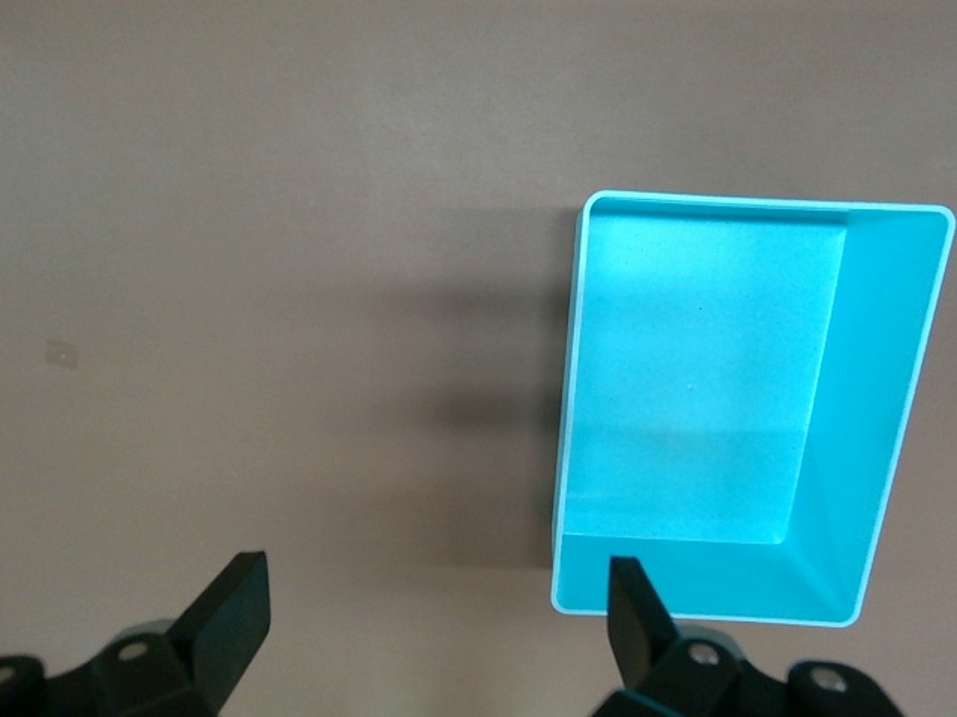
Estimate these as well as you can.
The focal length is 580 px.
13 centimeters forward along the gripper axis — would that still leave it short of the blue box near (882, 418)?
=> Yes.
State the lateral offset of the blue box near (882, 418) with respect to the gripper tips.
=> Right by 31.4 centimeters.
